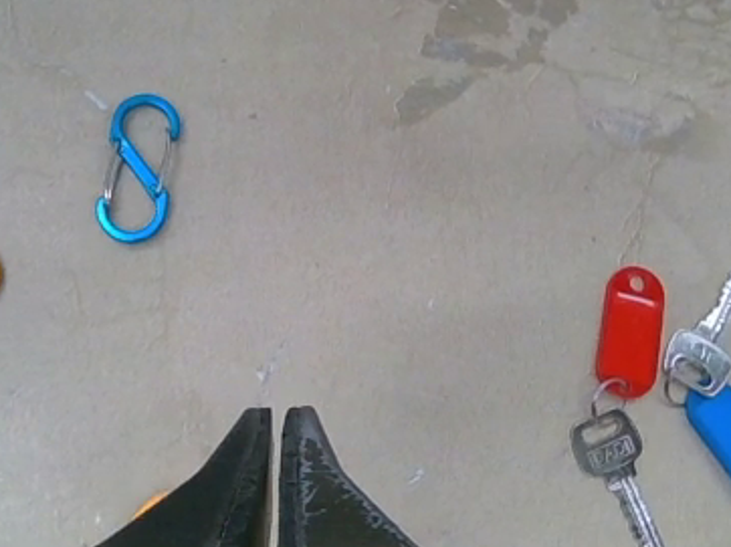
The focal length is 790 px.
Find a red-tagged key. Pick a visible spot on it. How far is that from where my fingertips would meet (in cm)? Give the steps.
Where the fingertips would meet: at (279, 425), depth ≈ 14.8 cm
Red-tagged key: at (629, 348), depth ≈ 28.0 cm
Ahead = object depth - fingertip depth = 28.0 - 14.8 = 13.2 cm
Right of the fingertips ≈ 11.7 cm
Down from the fingertips ≈ -0.5 cm
Straight-line distance = sqrt(ahead^2 + right^2 + down^2) = sqrt(13.2^2 + 11.7^2 + (-0.5)^2) = 17.6 cm
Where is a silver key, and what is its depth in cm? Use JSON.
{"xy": [606, 447], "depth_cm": 27.6}
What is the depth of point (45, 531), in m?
0.242
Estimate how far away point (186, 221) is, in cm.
26.6
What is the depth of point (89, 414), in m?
0.250
